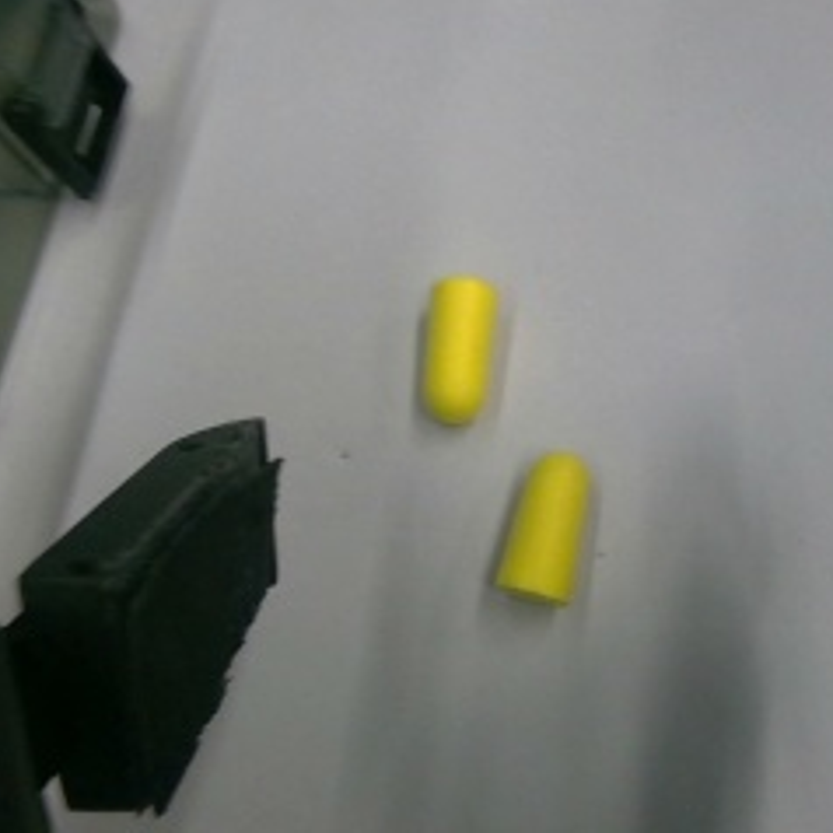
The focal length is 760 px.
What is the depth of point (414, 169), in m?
0.156
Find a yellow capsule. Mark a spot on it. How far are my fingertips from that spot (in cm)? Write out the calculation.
Where the fingertips would meet: at (569, 463), depth ≈ 11.4 cm
Yellow capsule: at (463, 299), depth ≈ 13.3 cm
Ahead = object depth − fingertip depth = 13.3 − 11.4 = 1.9 cm
Right of the fingertips ≈ -1.7 cm
Down from the fingertips ≈ -2.7 cm
Straight-line distance = √(ahead² + right² + down²) = √(1.9² + (-1.7)² + (-2.7)²) = 3.7 cm
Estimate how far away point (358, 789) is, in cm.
12.1
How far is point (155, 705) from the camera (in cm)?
6.7
